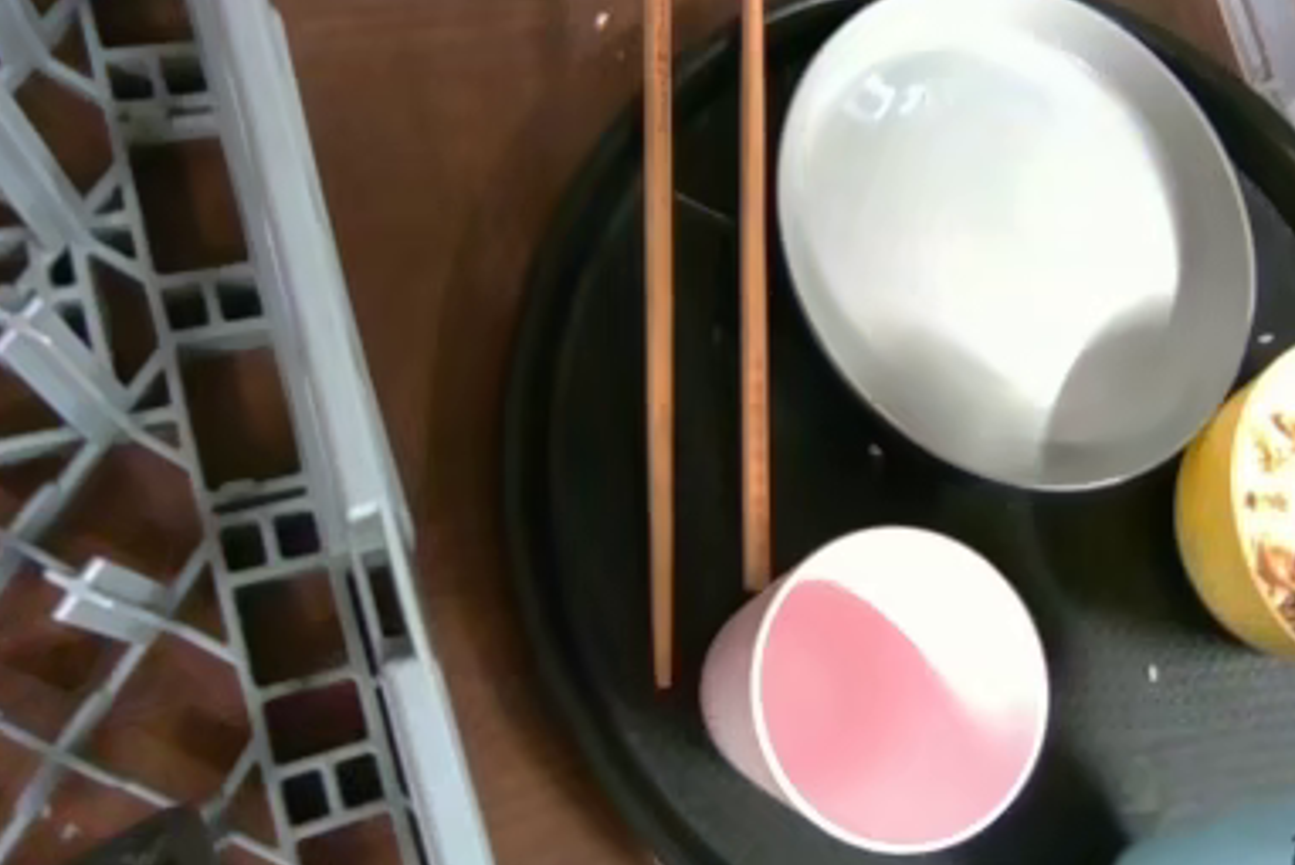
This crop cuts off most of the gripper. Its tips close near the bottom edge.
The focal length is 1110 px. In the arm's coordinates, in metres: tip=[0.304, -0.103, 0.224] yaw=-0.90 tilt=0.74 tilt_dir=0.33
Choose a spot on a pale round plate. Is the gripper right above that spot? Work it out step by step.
Pale round plate: pixel (1015, 232)
Going straight down, the gripper lands at: (523, 767)
Error right in the picture ≈ 0.162 m
Error up in the picture ≈ 0.188 m
Picture right, in the arm's axes = (cos(yaw), sin(yaw)) = (cos(-0.90), sin(-0.90)) = (0.622, -0.783)
Picture up, in the arm's axes = (-sin(yaw), cos(yaw)) = (0.783, 0.622)
Move = error right * picture right + error up * picture up = 0.162 * (0.622, -0.783) + 0.188 * (0.783, 0.622) = (0.248, -0.010) m
Target = tip + move = (0.304, -0.103) + (0.248, -0.010) = (0.552, -0.113) m
Length of the move = sqrt(0.248^2 + (-0.010)^2) = 0.248 m
Lined up (within 0.02 m)? 0.248 >= 0.02, so no
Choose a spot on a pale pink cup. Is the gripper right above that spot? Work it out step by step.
Pale pink cup: pixel (872, 669)
Going straight down, the gripper lands at: (523, 767)
Error right in the picture ≈ 0.094 m
Error up in the picture ≈ 0.029 m
Picture right, in the arm's axes = (cos(yaw), sin(yaw)) = (cos(-0.90), sin(-0.90)) = (0.622, -0.783)
Picture up, in the arm's axes = (-sin(yaw), cos(yaw)) = (0.783, 0.622)
Move = error right * picture right + error up * picture up = 0.094 * (0.622, -0.783) + 0.029 * (0.783, 0.622) = (0.081, -0.056) m
Target = tip + move = (0.304, -0.103) + (0.081, -0.056) = (0.385, -0.159) m
Length of the move = sqrt(0.081^2 + (-0.056)^2) = 0.098 m
Lined up (within 0.02 m)? 0.098 >= 0.02, so no
